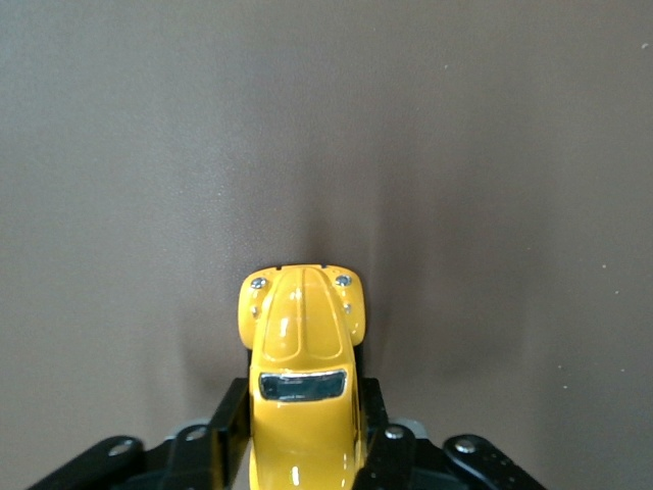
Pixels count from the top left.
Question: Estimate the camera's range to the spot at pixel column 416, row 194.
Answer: 16.2 cm

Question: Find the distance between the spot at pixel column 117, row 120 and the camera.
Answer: 15.3 cm

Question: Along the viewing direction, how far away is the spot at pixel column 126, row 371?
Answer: 16.2 cm

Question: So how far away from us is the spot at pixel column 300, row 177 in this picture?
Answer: 15.9 cm

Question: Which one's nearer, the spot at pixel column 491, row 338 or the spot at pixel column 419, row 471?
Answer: the spot at pixel column 419, row 471

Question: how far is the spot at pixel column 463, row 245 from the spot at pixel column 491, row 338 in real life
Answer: 4.3 cm

